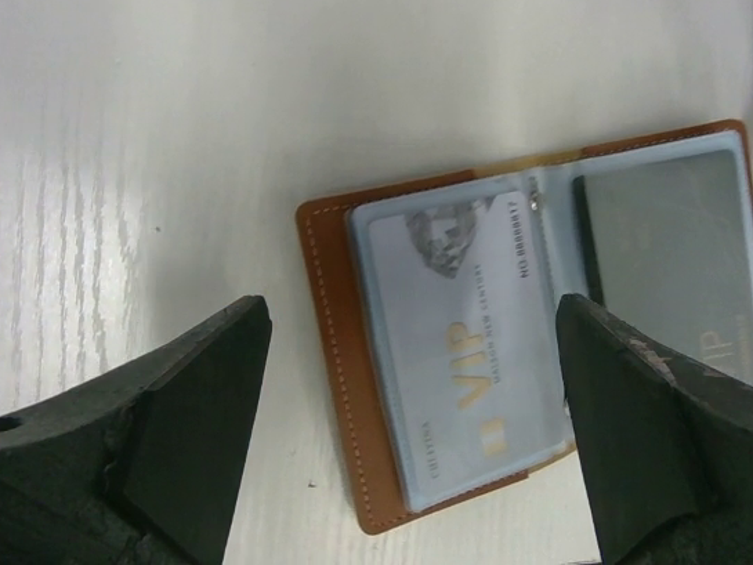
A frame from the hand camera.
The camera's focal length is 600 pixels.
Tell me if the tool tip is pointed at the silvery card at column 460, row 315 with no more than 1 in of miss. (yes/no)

No.

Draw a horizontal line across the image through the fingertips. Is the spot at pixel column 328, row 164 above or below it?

Above.

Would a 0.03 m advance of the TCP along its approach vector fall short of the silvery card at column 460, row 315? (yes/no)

No.

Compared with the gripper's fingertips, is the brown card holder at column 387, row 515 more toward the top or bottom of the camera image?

Bottom.

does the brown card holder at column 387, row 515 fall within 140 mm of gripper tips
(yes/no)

Yes.

